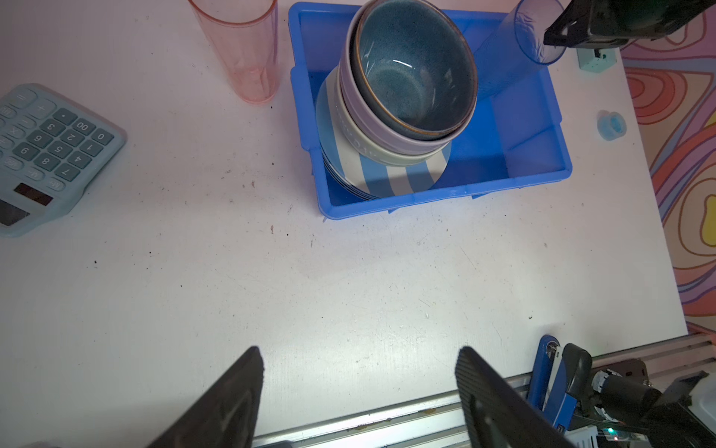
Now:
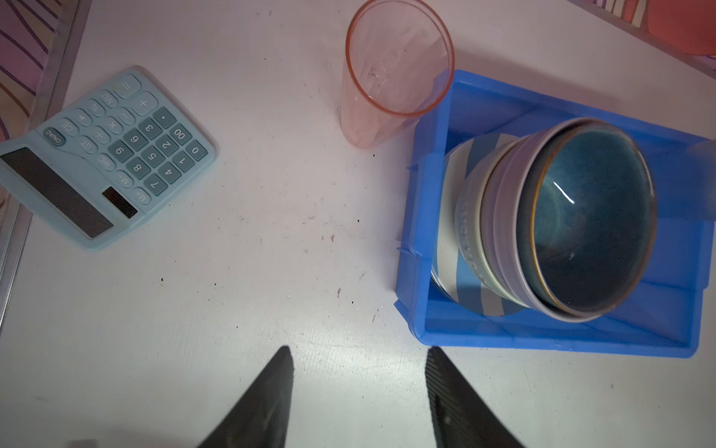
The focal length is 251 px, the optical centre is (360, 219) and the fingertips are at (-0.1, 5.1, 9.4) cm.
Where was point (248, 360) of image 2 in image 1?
[200, 313]
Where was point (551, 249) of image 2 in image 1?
[421, 114]
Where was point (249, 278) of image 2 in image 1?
[182, 238]
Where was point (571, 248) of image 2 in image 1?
[431, 99]
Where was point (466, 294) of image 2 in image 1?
[376, 185]
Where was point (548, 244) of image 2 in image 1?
[419, 114]
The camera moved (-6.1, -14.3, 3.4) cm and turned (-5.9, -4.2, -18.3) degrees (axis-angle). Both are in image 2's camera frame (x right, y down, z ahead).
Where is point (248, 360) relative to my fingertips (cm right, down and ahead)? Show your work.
Same point in image 1: (200, 313)
Lens distortion: small
With the camera's turn undone = (200, 313) rotated by (5.9, 4.2, 18.3) degrees = (212, 234)
Disparity in y = 234 − 360 = -126 px
Pixels from centre = 234 − 219 = 15 px
Depth = (focal length × move down − pixels from centre × move ahead) / disparity = (251 × (-14.3) − 15 × 3.4) / (-126) = (-3589.3 − 51) / (-126) = -3640.3 / (-126) = 28.9 cm
Right of the camera ≈ -12.9 cm
Down from the camera ≈ 15.2 cm
From the fingertips = (right, down, depth) − fingertips = (-12.9, 15.2, 28.9) − (-0.1, 5.1, 9.4) = (-12.8, 10.1, 19.5) cm
Between the fingers? no
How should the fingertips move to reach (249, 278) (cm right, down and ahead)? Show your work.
Same point in image 1: (182, 238)
Lens distortion: small
With the camera's turn undone = (182, 238) rotated by (5.9, 4.2, 18.3) degrees = (214, 160)
Disparity in y = 160 − 278 = -118 px
Pixels from centre = 160 − 219 = -59 px
Depth = (focal length × move down − pixels from centre × move ahead) / disparity = (251 × (-14.3) − (-59) × 3.4) / (-118) = (-3589.3 − (-200.6)) / (-118) = -3388.7 / (-118) = 28.7 cm
Right of the camera ≈ -12.7 cm
Down from the camera ≈ 6.3 cm
From the fingertips = (right, down, depth) − fingertips = (-12.7, 6.3, 28.7) − (-0.1, 5.1, 9.4) = (-12.6, 1.2, 19.3) cm
Between the fingers? no
